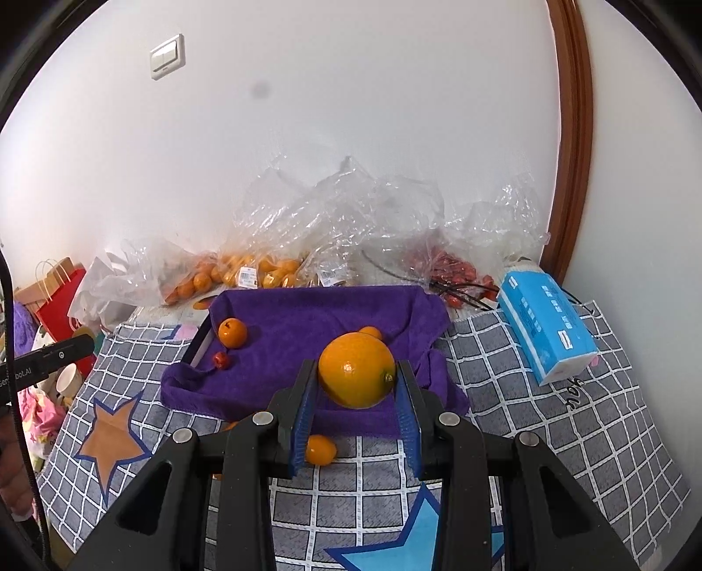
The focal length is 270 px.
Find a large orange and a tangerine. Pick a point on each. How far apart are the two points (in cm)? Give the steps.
Large orange: at (356, 365), depth ≈ 10.5 cm
Tangerine: at (232, 334), depth ≈ 34.3 cm
Gap across the image ≈ 17.1 cm
Depth gap = 34.3 - 10.5 = 23.8 cm
Total distance = √(gap across the image² + depth gap²) = √(17.1² + 23.8²) = 29.3 cm
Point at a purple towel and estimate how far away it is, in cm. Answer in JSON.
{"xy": [291, 326], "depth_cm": 39.0}
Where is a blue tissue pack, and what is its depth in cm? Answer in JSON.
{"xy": [556, 341], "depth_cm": 24.2}
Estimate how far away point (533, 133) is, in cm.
36.7
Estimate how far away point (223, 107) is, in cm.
36.1
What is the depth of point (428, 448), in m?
0.07
